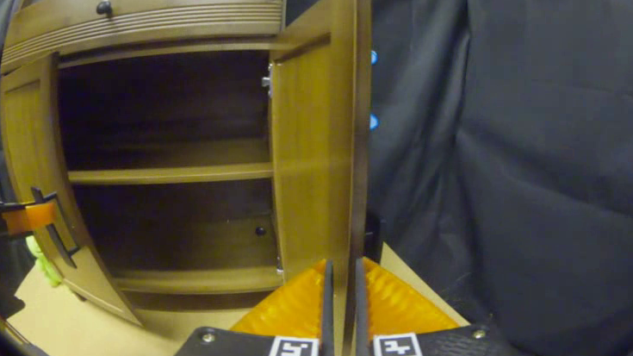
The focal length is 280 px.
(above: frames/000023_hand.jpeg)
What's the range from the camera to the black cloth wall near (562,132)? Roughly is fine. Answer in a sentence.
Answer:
The black cloth wall near (562,132) is at a depth of 19 in.
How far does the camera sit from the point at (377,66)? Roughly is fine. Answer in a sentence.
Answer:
The distance from the camera to the point at (377,66) is 28 in.
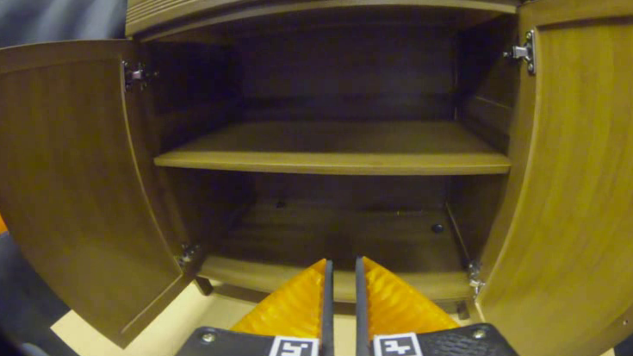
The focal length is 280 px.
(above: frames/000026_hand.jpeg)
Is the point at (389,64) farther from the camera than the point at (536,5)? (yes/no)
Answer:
yes
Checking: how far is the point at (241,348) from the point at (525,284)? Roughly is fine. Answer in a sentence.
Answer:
Between the point at (241,348) and the point at (525,284), the distance is 11 in.
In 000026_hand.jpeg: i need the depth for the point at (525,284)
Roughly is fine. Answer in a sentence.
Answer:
Measured from the camera, the point at (525,284) is 8 in away.
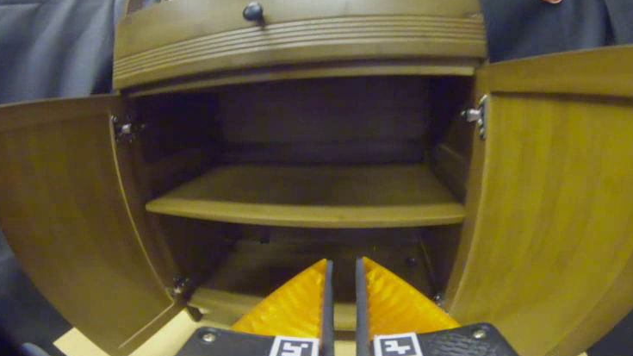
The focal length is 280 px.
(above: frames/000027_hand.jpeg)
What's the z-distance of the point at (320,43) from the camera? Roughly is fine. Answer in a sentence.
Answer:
The point at (320,43) is at a depth of 10 in.
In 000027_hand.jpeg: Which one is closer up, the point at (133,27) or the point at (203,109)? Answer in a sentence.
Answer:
Comparing the point at (133,27) with the point at (203,109), the nearer to the camera is the point at (133,27).
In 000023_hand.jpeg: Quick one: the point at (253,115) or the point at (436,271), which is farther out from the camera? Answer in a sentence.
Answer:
Out of the point at (436,271) and the point at (253,115), the one further from the camera is the point at (436,271).
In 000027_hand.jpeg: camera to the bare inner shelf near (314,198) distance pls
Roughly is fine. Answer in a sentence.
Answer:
The bare inner shelf near (314,198) has a depth from the camera of 15 in.
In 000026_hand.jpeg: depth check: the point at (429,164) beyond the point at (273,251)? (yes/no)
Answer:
no
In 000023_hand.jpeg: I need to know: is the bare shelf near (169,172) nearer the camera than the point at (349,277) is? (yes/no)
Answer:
no
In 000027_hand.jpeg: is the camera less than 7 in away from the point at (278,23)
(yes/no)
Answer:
no
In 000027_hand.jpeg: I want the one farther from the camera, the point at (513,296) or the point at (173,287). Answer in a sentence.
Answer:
Depth comparison of the point at (513,296) and the point at (173,287): the farther is the point at (173,287).
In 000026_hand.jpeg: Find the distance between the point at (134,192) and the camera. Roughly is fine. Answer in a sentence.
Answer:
Measured from the camera, the point at (134,192) is 13 in away.
